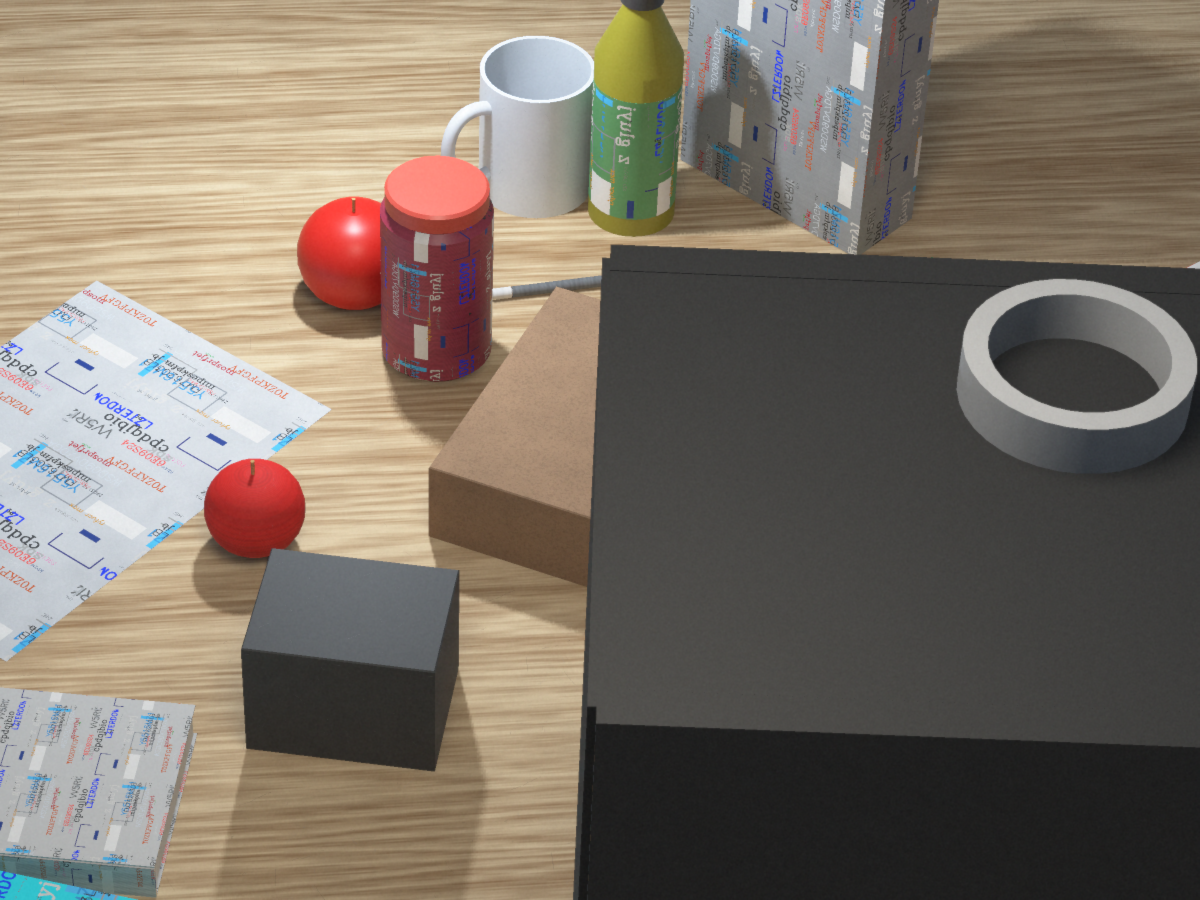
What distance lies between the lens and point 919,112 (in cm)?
222.7

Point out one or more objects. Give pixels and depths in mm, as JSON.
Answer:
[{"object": "mug", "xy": [532, 125], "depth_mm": 2228}]

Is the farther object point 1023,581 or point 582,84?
point 582,84

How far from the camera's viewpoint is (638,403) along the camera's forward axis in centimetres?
134.3

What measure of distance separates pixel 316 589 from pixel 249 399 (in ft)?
0.923

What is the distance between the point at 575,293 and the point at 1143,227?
43.9 centimetres

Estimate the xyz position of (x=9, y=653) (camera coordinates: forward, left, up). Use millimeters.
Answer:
(1945, 353, -122)

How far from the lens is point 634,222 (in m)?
2.261

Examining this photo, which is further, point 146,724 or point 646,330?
point 146,724

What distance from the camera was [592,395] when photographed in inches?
80.71

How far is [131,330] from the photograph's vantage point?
217.3cm

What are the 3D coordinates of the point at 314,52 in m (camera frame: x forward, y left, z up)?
(2.422, 0.213, 0.296)

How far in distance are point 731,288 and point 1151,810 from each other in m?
0.308

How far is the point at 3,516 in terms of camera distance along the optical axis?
203.4 cm

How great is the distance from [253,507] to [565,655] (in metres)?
0.210

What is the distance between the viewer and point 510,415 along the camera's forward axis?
80.04 inches

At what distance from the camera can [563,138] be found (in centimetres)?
224.1

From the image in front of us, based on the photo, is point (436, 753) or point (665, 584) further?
point (436, 753)
